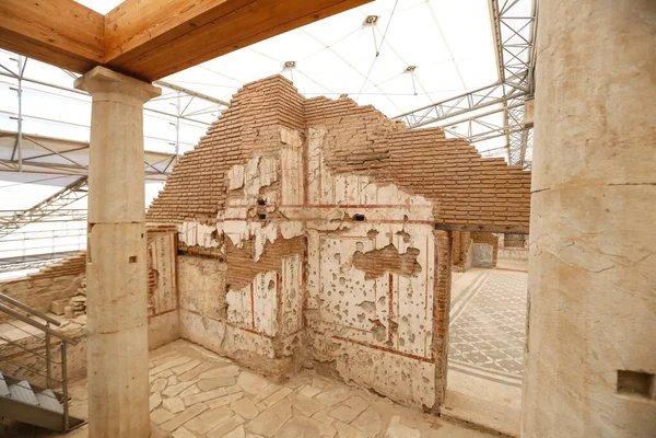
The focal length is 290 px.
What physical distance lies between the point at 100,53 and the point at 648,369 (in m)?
3.95

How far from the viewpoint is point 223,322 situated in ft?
17.1

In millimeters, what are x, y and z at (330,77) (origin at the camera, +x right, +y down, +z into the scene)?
(79, -4103, 8398)

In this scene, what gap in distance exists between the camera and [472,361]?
5.49 m

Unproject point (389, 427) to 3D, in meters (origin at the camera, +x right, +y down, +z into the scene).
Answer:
(0.80, 2.68, 3.73)

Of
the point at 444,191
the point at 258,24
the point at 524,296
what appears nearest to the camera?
the point at 258,24

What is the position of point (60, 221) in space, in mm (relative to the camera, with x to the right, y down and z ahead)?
(-11538, 118, 12508)

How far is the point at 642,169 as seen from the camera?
970 millimetres

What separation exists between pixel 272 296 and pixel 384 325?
177cm

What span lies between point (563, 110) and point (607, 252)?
21.7 inches

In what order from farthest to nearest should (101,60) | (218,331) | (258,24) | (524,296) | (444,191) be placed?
(524,296)
(218,331)
(444,191)
(101,60)
(258,24)

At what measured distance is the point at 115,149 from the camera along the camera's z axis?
8.87 feet

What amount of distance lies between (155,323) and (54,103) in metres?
6.60

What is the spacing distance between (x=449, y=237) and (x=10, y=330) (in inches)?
265

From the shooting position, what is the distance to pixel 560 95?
1130 mm

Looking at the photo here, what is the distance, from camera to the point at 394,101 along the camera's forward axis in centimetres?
1042

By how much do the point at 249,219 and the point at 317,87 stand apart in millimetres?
5926

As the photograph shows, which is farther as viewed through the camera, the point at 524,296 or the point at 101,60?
the point at 524,296

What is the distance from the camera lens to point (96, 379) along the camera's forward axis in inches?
108

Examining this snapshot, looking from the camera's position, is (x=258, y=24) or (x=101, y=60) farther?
(x=101, y=60)

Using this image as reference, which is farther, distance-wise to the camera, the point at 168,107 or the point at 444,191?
the point at 168,107

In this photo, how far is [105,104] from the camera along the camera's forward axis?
8.76 ft

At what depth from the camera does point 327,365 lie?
190 inches
